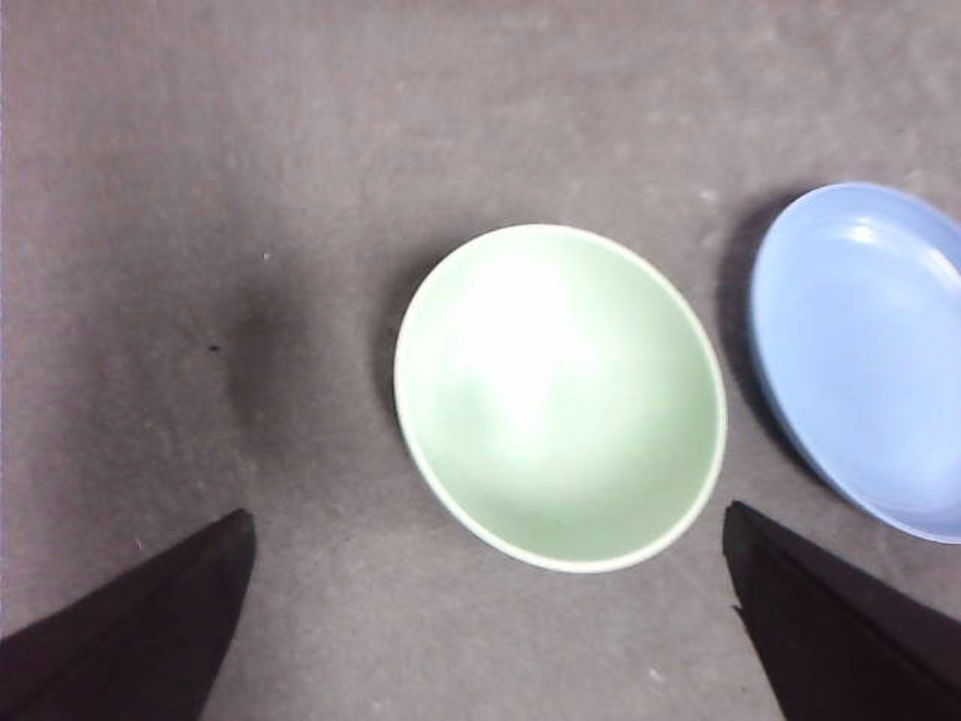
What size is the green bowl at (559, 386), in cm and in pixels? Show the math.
True span ≈ 13.9 cm
Opposite edges: (560, 227), (560, 570)
Apparent span = 570 - 227 = 343 px
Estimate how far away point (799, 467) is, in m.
0.349
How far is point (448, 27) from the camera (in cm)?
37.1
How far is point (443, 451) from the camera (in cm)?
27.3
